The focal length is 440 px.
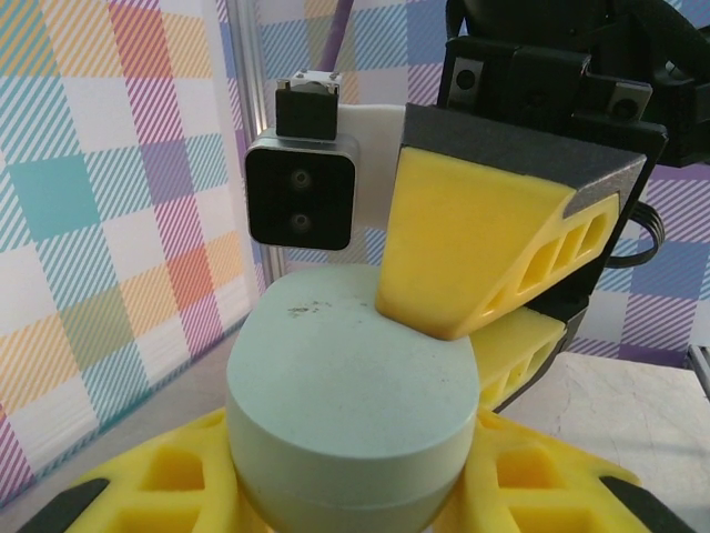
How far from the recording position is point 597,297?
690 mm

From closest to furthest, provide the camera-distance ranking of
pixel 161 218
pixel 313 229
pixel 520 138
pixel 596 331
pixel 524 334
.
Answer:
pixel 520 138 → pixel 524 334 → pixel 313 229 → pixel 161 218 → pixel 596 331

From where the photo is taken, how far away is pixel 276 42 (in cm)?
76.1

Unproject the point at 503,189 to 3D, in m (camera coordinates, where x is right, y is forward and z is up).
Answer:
(0.028, 0.078, 0.014)

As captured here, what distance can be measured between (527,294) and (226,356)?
2.254ft

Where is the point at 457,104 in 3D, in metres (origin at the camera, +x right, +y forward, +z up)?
(0.035, 0.138, 0.052)

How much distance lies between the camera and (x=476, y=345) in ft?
0.36

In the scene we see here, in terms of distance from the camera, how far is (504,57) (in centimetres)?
12.9

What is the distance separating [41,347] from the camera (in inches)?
20.07

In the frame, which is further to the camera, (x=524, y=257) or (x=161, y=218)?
(x=161, y=218)

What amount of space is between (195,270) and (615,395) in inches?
25.56

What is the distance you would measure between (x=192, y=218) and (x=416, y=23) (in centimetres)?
46.7

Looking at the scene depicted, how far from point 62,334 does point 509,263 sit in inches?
23.64

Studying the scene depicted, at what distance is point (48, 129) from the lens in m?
0.50

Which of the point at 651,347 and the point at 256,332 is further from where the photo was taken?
the point at 651,347

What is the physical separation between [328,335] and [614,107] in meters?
0.11

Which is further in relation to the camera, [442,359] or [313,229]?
[313,229]

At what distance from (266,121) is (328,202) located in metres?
0.72

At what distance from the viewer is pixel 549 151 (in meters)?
0.09

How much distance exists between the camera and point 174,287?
0.69 meters

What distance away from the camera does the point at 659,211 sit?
0.61 m

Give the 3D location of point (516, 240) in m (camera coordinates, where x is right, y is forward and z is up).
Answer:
(0.029, 0.076, 0.005)

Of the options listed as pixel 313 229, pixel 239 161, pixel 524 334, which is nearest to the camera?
pixel 524 334
